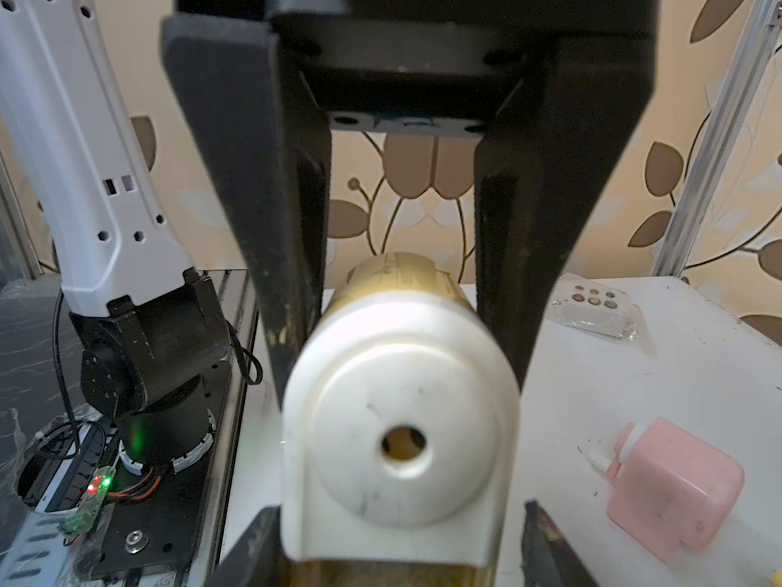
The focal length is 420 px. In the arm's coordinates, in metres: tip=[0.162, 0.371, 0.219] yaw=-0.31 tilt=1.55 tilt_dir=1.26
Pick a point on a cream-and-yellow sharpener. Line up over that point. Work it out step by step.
Cream-and-yellow sharpener: pixel (401, 401)
Spot straight below the gripper: (407, 536)
Gap right in the image: about -0.004 m
Gap up in the image: about -0.004 m
Image right, in the arm's axes = (cos(yaw), sin(yaw)) = (cos(-0.31), sin(-0.31)) = (0.952, -0.305)
Image up, in the arm's axes = (-sin(yaw), cos(yaw)) = (0.305, 0.952)
Move = gap right * image right + gap up * image up = -0.004 * (0.952, -0.305) + (-0.004) * (0.305, 0.952) = (-0.005, -0.003) m
Goal = tip + move = (0.162, 0.371) + (-0.005, -0.003) = (0.157, 0.368) m
Distance to move = sqrt((-0.005)^2 + (-0.003)^2) = 0.006 m
Already lined up (within 0.02 m)? 0.006 < 0.02, so yes
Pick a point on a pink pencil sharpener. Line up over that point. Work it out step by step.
Pink pencil sharpener: pixel (676, 482)
Spot straight below the gripper: (407, 536)
Gap right in the image: about 0.198 m
Gap up in the image: about 0.146 m
Image right, in the arm's axes = (cos(yaw), sin(yaw)) = (cos(-0.31), sin(-0.31)) = (0.952, -0.305)
Image up, in the arm's axes = (-sin(yaw), cos(yaw)) = (0.305, 0.952)
Move = gap right * image right + gap up * image up = 0.198 * (0.952, -0.305) + 0.146 * (0.305, 0.952) = (0.233, 0.079) m
Goal = tip + move = (0.162, 0.371) + (0.233, 0.079) = (0.395, 0.450) m
Distance to move = sqrt(0.233^2 + 0.079^2) = 0.246 m
Already lined up (within 0.02 m)? 0.246 >= 0.02, so no
